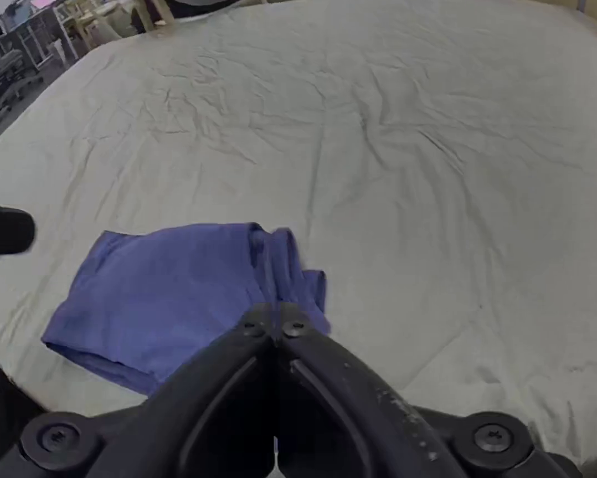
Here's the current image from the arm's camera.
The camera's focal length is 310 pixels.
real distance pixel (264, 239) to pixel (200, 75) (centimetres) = 48.4
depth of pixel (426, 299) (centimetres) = 27.3
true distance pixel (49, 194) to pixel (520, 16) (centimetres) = 122.0
